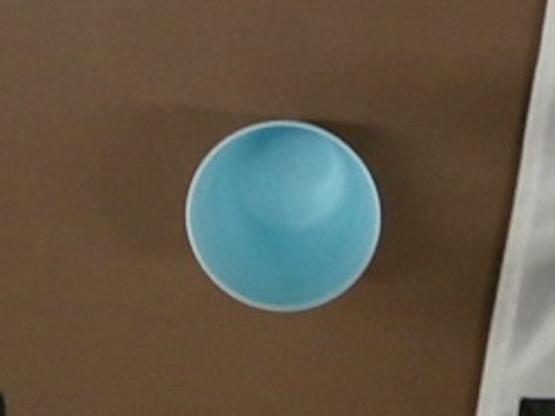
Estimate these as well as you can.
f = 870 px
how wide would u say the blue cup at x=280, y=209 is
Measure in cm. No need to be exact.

9cm

